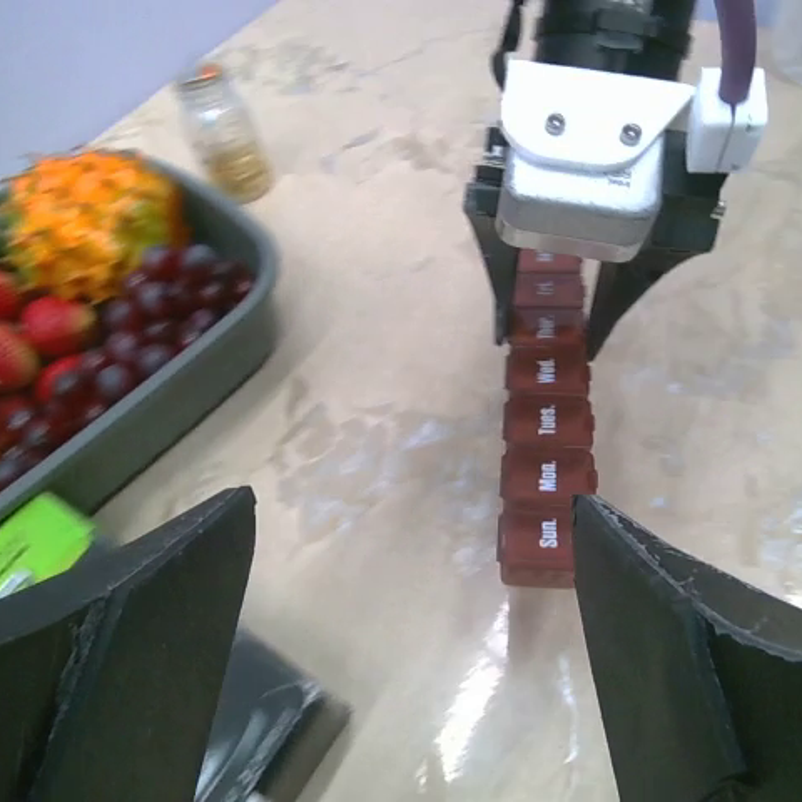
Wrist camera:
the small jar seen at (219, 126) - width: 47 millimetres
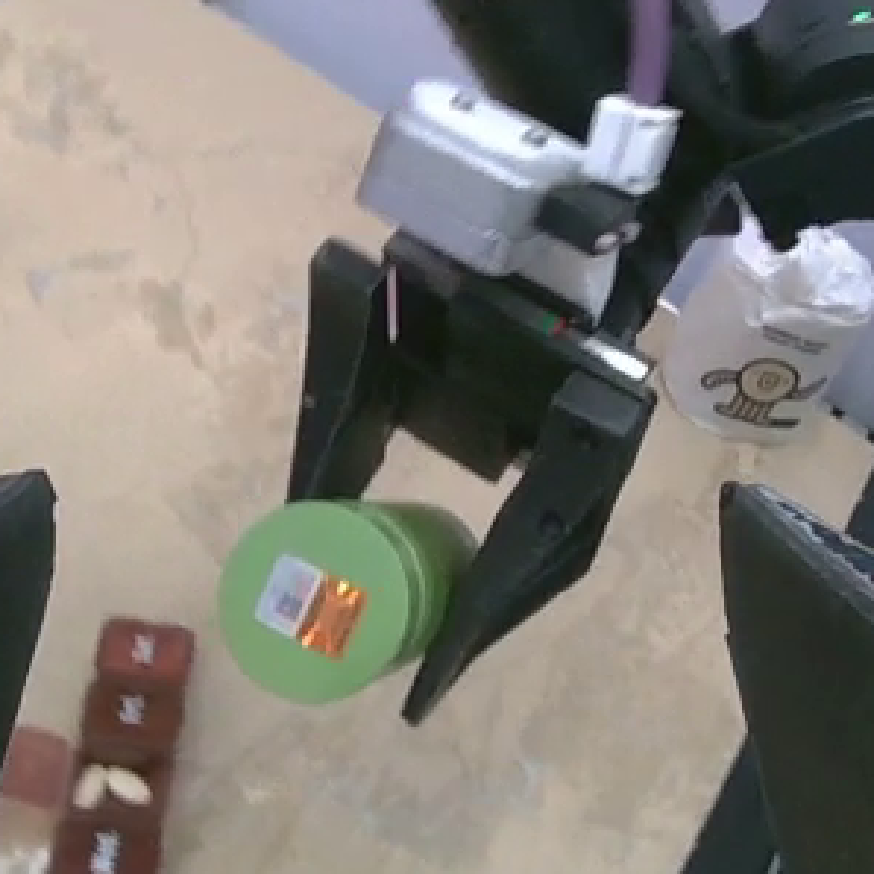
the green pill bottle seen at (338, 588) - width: 61 millimetres
